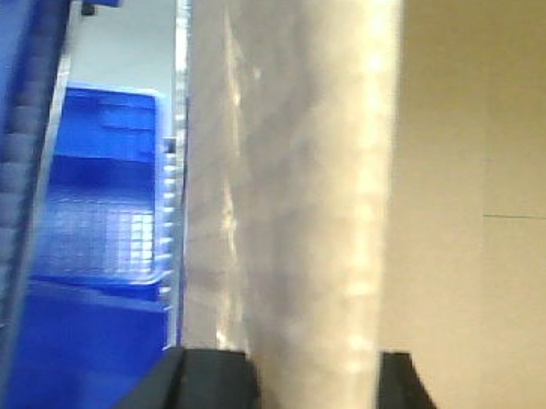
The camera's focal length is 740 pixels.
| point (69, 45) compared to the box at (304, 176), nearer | the box at (304, 176) |
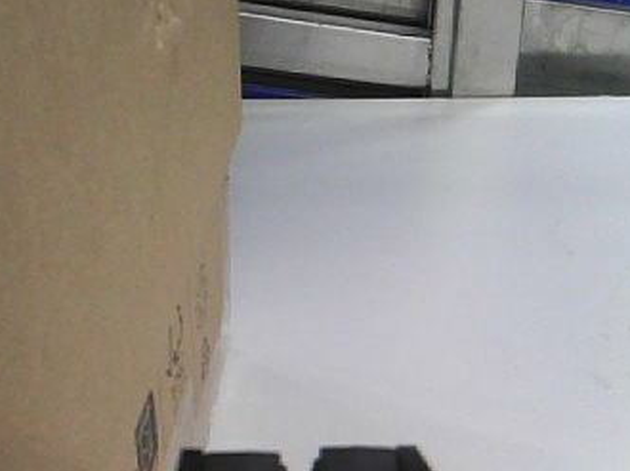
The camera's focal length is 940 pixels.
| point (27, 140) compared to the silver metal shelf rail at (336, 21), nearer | point (27, 140) |
